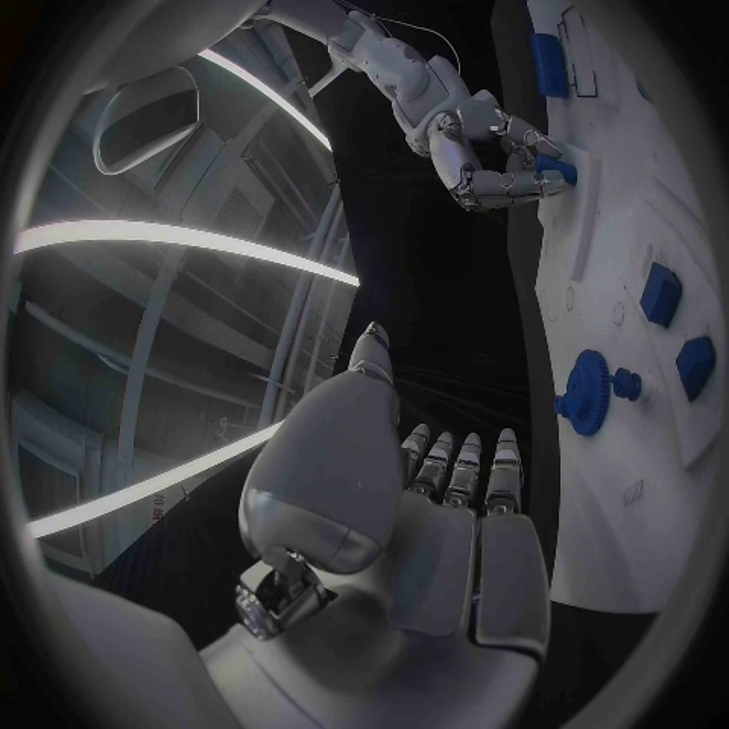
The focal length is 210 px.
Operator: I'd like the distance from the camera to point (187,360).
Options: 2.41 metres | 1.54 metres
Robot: 1.54 metres
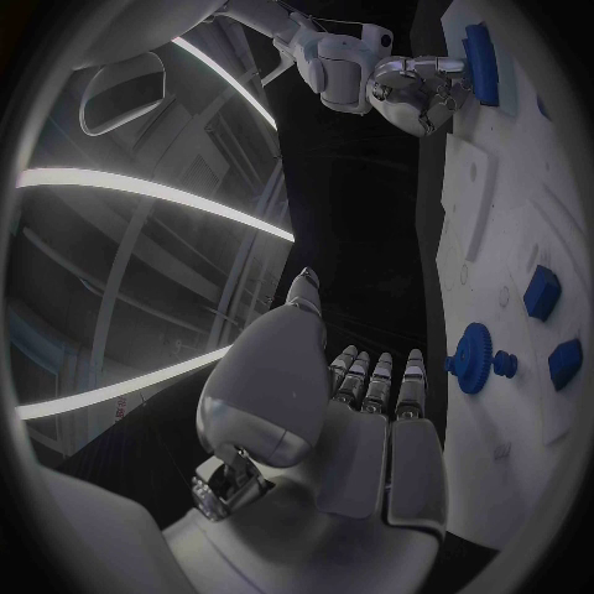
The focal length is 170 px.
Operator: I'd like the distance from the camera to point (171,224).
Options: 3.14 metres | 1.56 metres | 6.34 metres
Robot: 1.56 metres
